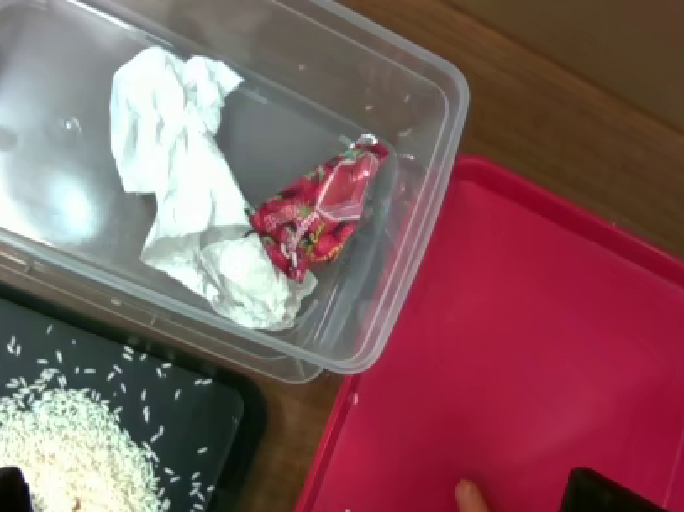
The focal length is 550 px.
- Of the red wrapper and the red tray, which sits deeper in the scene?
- the red tray
